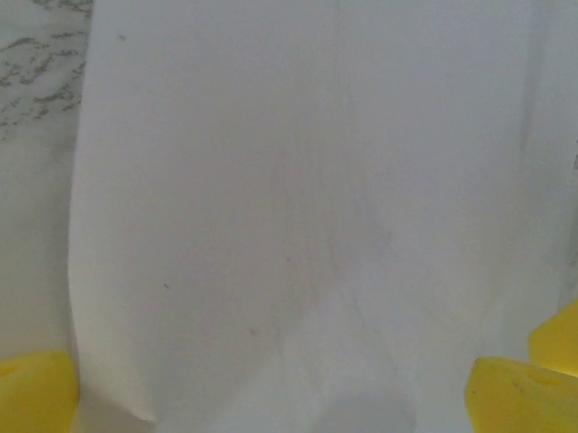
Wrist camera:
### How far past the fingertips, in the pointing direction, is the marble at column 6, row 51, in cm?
2.5 centimeters forward.

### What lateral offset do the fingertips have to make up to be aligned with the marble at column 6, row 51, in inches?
For the marble at column 6, row 51: 2.2 inches left.

